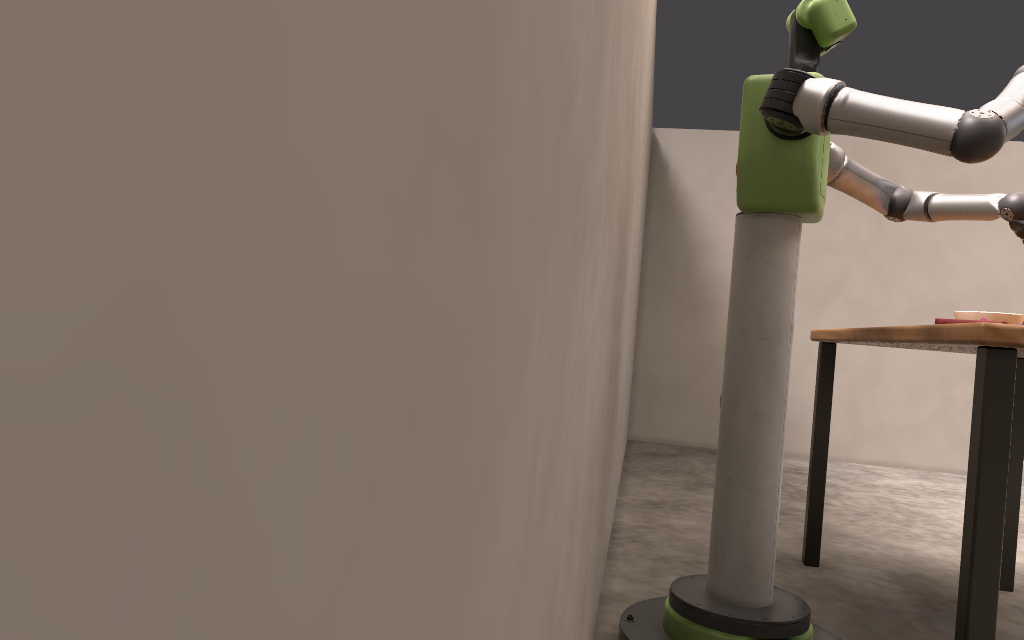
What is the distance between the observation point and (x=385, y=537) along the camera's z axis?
0.216m

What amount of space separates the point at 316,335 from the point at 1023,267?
19.598ft

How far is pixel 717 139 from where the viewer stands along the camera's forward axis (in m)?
5.426

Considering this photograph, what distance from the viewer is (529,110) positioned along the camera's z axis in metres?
0.392

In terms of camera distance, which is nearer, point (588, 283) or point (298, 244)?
point (298, 244)

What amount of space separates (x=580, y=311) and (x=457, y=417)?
0.509m

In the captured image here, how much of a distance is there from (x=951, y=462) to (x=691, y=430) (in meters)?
1.673

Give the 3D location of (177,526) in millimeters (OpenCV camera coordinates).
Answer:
(-50, 31, 116)

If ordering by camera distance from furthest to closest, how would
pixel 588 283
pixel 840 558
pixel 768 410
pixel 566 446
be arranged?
pixel 840 558 > pixel 768 410 > pixel 588 283 > pixel 566 446

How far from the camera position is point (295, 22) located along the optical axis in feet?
0.459

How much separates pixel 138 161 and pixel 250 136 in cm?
2.9

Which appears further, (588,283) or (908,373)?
(908,373)

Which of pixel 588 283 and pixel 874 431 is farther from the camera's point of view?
pixel 874 431

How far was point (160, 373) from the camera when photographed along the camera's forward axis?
0.357 ft

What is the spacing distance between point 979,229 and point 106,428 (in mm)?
5953

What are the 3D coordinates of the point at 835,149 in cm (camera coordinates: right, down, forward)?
(83.3, -43.9, 201.3)

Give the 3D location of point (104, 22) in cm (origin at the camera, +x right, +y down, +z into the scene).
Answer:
(-4.8, -3.5, 9.3)

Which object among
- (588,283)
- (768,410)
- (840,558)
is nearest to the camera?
(588,283)

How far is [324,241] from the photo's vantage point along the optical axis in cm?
16.0

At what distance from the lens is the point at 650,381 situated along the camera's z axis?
5.467 metres

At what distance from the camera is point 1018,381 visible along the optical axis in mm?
2541

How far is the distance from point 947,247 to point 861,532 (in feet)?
9.108

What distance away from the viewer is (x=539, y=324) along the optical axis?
493mm
